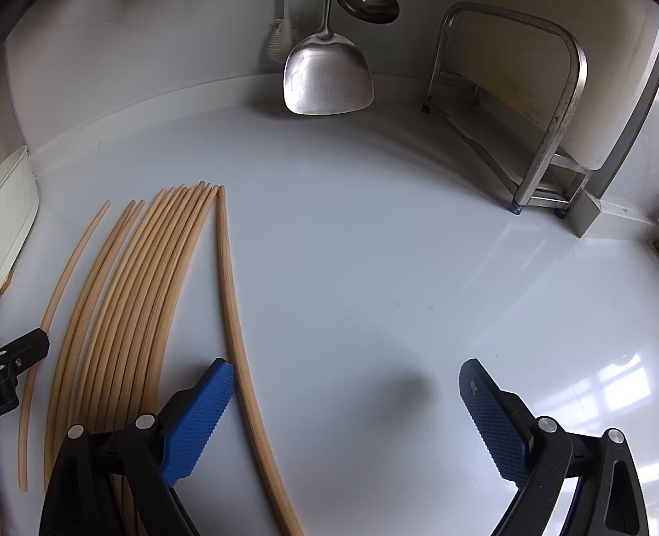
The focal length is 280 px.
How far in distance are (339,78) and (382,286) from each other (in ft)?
0.747

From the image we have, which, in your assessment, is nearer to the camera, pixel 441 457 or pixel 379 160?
pixel 441 457

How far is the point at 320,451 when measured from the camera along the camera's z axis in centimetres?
9.6

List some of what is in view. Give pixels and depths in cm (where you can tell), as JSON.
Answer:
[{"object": "ladle", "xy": [367, 3]}, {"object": "steel spatula", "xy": [328, 75], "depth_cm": 24.0}, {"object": "metal rack", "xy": [541, 115], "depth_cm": 16.7}]

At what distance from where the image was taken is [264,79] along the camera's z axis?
29.6 centimetres

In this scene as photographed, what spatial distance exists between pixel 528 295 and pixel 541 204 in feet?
0.334

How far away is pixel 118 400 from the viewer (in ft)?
0.316

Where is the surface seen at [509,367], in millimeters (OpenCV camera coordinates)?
(93, 50, 118)

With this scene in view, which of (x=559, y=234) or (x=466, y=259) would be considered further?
(x=559, y=234)

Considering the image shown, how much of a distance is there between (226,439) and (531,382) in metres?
0.152

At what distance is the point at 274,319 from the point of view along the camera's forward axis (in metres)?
0.133

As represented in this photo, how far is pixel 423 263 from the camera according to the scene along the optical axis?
15.8 centimetres

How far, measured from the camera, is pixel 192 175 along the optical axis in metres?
0.210

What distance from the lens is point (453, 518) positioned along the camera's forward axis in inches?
2.92

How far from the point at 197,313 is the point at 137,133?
0.319 meters

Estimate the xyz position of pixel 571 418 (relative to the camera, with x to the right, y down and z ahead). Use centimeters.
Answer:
(13.4, 8.1, 9.6)

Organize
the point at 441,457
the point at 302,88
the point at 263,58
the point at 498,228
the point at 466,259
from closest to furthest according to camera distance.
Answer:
the point at 441,457 → the point at 466,259 → the point at 498,228 → the point at 302,88 → the point at 263,58

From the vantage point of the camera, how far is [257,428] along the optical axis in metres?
0.099
